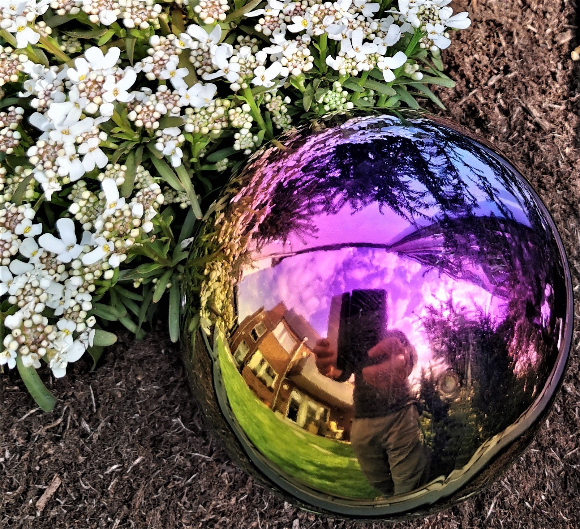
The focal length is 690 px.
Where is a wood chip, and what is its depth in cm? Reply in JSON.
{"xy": [48, 493], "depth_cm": 41.7}
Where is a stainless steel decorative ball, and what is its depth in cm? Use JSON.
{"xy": [377, 314], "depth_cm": 28.4}
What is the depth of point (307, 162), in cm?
31.6
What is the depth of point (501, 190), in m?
0.31
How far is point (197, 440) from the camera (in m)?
0.43
